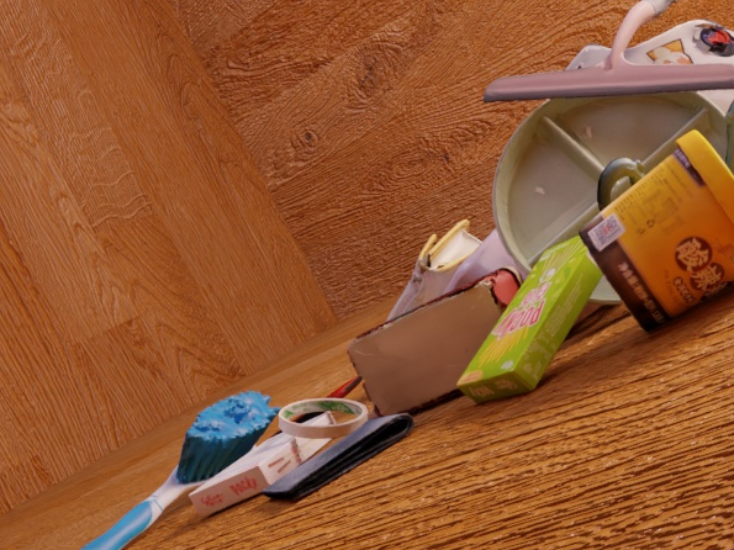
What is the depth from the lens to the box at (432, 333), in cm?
100.6
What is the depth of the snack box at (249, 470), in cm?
109.2
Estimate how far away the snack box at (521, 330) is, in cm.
90.9
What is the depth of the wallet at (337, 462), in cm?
94.8
